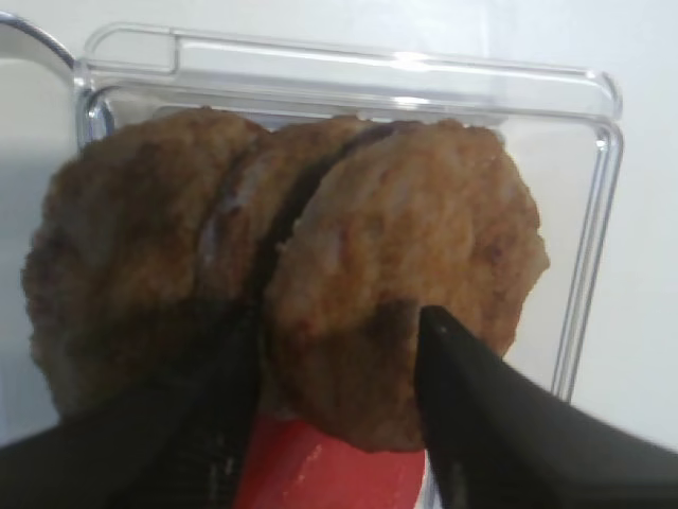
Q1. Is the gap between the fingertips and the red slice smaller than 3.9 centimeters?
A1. No.

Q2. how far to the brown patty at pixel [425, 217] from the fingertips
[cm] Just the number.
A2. 3.6

